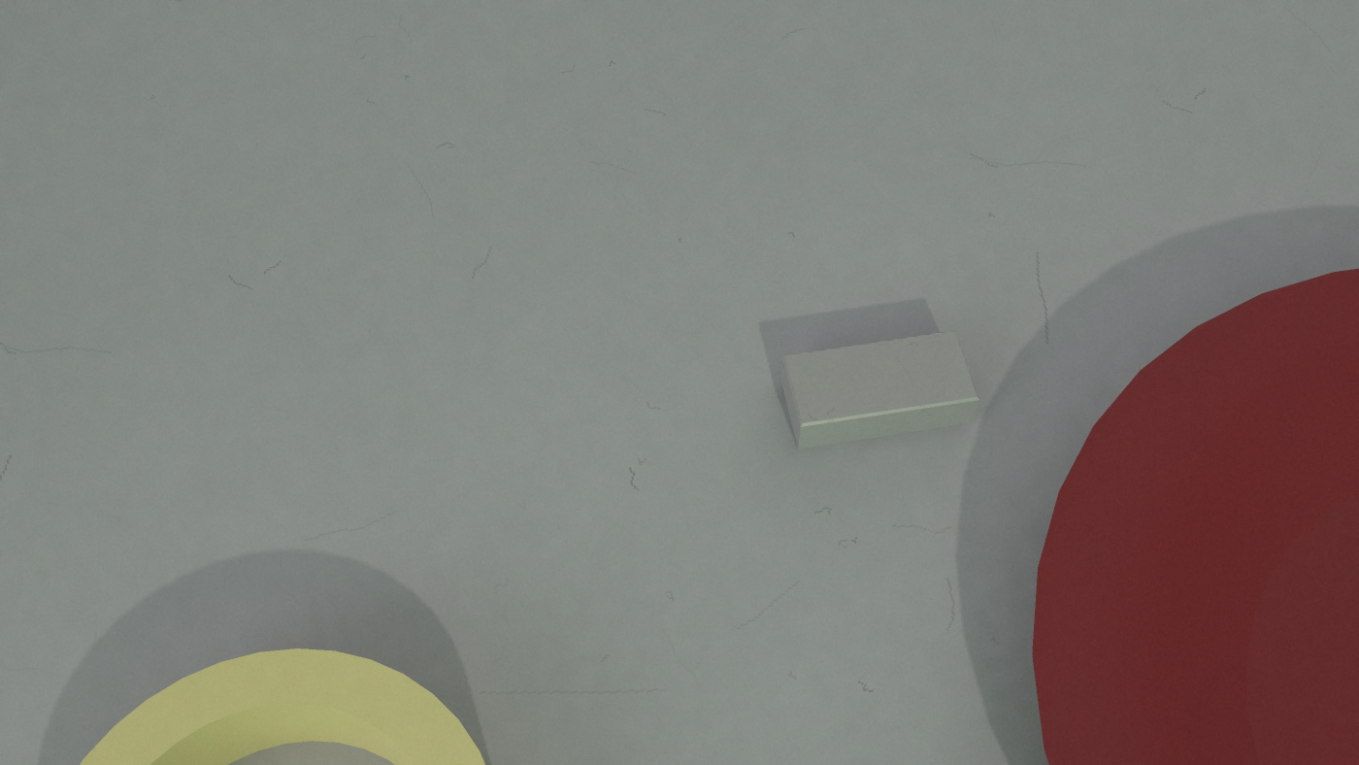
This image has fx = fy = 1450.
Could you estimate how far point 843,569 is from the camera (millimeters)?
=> Relative to the camera, point 843,569 sits at a depth of 379 mm.
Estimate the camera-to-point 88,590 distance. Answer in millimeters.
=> Seen from the camera, point 88,590 lies at a depth of 378 mm.
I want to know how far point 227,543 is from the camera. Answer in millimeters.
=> The camera is separated from point 227,543 by 386 mm.
